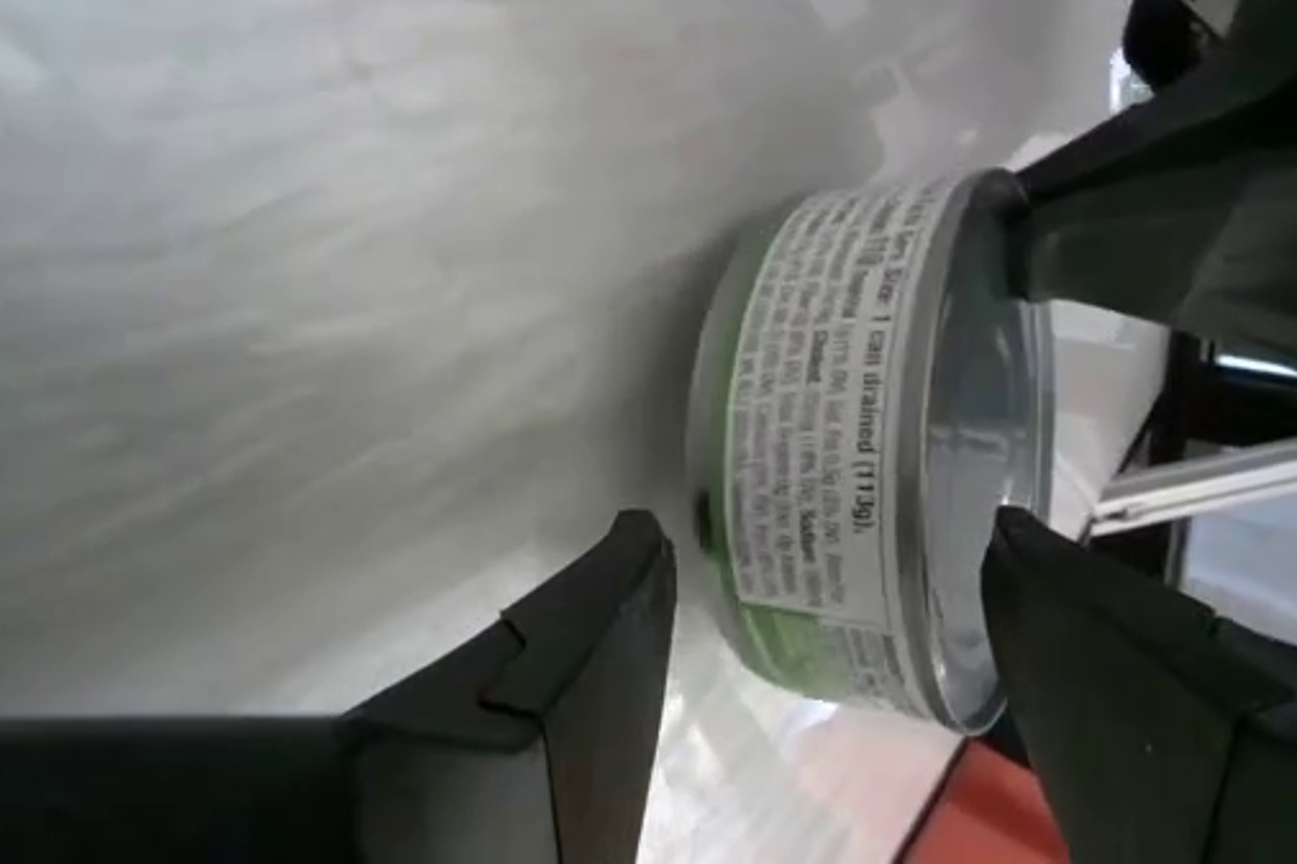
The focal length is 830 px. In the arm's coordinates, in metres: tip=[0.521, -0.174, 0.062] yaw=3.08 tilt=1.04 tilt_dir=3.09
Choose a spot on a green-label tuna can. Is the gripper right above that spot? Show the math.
Green-label tuna can: pixel (875, 373)
Going straight down, the gripper lands at: (825, 555)
Gap right in the image ≈ 0.009 m
Gap up in the image ≈ 0.024 m
Image right, in the arm's axes = (cos(yaw), sin(yaw)) = (cos(3.08), sin(3.08)) = (-0.998, 0.062)
Image up, in the arm's axes = (-sin(yaw), cos(yaw)) = (-0.062, -0.998)
Move = gap right × image right + gap up × image up = 0.009 × (-0.998, 0.062) + 0.024 × (-0.062, -0.998) = (-0.010, -0.023) m
Target = tip + move = (0.521, -0.174) + (-0.010, -0.023) = (0.511, -0.197) m
Distance to move = √((-0.010)² + (-0.023)²) = 0.025 m
Lined up (within 0.02 m)? 0.025 ≥ 0.02, so no
